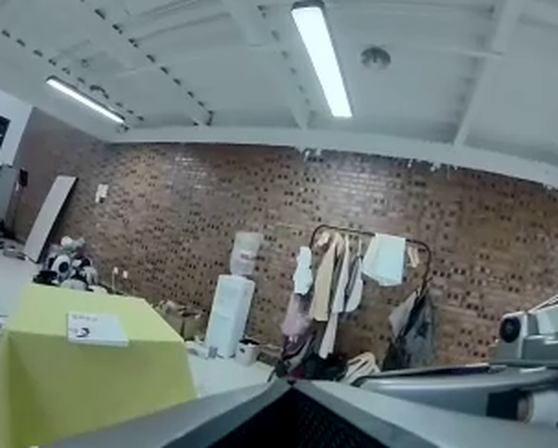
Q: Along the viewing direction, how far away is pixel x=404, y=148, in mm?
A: It's about 2788 millimeters away.
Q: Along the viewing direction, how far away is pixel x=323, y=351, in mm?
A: It's about 2167 millimeters away.
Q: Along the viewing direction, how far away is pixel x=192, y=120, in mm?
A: It's about 4023 millimeters away.
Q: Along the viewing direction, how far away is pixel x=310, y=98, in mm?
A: It's about 3031 millimeters away.
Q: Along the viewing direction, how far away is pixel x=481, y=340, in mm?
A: It's about 2139 millimeters away.
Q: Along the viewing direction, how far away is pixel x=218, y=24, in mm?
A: It's about 2170 millimeters away.
